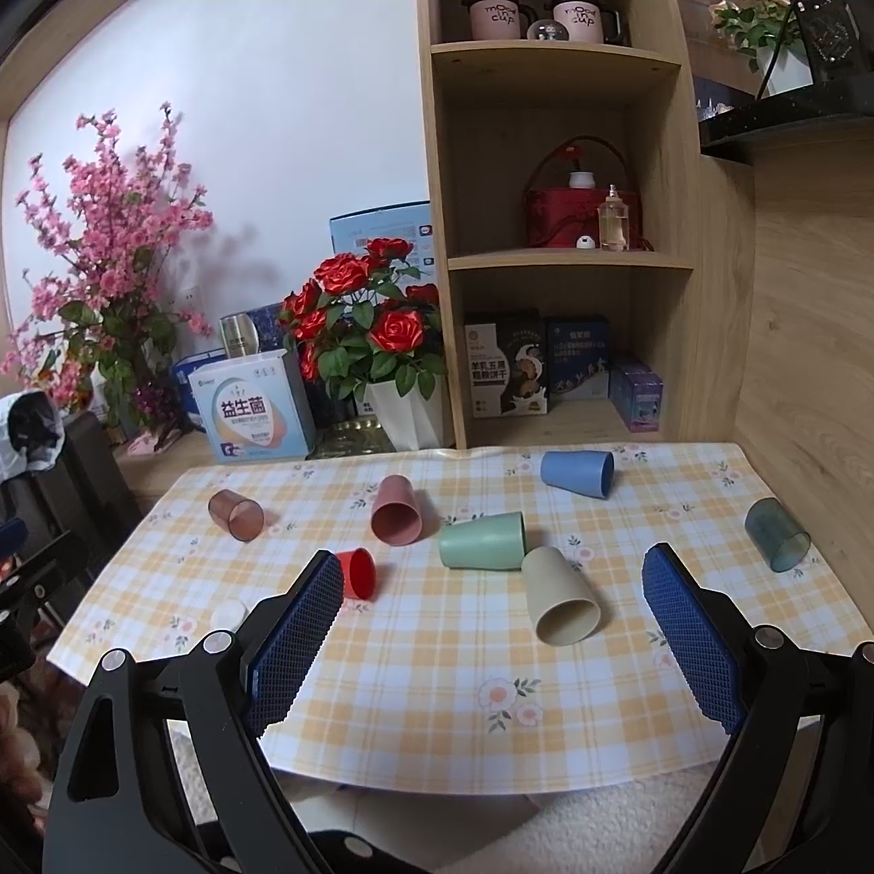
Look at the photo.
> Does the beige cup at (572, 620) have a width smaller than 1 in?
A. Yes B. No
B.
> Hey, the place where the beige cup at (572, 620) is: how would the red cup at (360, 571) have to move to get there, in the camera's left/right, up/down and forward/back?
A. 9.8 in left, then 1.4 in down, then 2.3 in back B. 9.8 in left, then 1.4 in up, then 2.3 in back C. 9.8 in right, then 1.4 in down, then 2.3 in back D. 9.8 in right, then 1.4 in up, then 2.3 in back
C.
